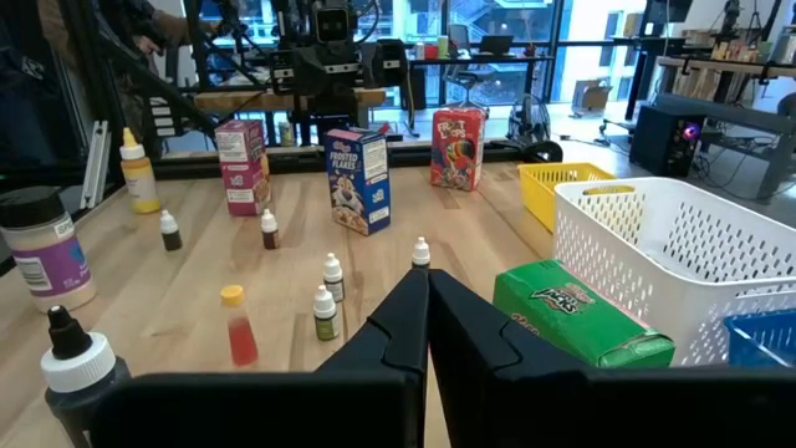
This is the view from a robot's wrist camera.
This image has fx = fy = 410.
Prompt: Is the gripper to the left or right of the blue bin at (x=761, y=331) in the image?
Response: left

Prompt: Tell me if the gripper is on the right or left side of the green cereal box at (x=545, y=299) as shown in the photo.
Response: left

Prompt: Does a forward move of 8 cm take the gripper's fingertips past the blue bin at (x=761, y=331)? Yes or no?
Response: no

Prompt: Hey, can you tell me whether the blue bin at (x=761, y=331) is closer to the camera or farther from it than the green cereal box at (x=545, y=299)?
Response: farther

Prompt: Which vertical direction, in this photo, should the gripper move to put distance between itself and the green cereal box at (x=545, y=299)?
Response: up

